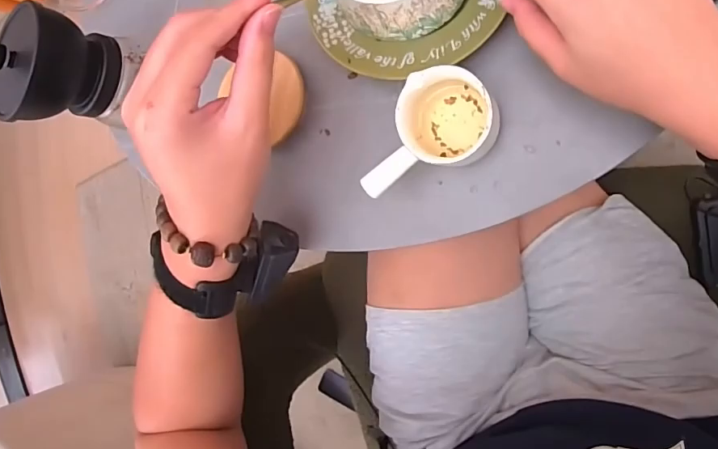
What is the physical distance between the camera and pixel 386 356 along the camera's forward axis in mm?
483

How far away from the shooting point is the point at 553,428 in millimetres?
379

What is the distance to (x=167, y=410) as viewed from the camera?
0.36 meters

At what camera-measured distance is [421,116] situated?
33.4 cm

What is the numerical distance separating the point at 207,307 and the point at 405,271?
0.639 ft

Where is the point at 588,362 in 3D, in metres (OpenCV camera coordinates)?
(0.217, 0.137, 0.432)

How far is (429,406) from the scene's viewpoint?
1.524 feet

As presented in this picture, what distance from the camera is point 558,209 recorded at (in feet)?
1.60

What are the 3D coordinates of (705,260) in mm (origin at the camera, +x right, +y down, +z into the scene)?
(403, 46, 480)

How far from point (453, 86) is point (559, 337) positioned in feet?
0.89

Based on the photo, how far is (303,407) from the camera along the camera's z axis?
3.897 ft

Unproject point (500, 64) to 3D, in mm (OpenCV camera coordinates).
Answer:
(97, -114, 329)

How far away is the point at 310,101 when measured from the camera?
39.7 cm

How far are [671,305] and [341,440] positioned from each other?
37.15 inches

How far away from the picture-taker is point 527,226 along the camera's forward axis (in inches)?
19.08
